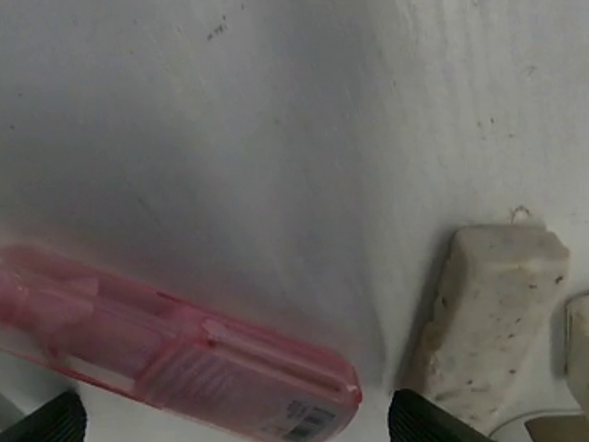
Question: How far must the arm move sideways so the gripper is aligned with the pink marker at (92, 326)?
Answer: 2.6 centimetres left

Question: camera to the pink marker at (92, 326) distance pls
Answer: about 11.8 centimetres

